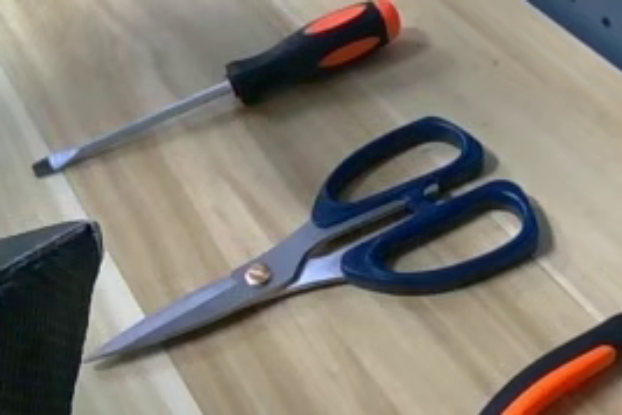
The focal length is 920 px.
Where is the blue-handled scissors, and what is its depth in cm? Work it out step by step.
Pixel: (427, 213)
Edge pixels: (127, 328), (499, 179)
Size in pixels = sqrt((499 - 127)^2 + (328 - 179)^2) = 401 px
True size ≈ 15.6 cm
Distance = focal length * true size / size in pixels = 920 * 15.6 / 401 = 35.8 cm
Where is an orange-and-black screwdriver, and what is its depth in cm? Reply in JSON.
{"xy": [338, 38], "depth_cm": 42.6}
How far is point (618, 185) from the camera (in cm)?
36.5
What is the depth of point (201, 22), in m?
0.467
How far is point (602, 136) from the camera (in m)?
0.384
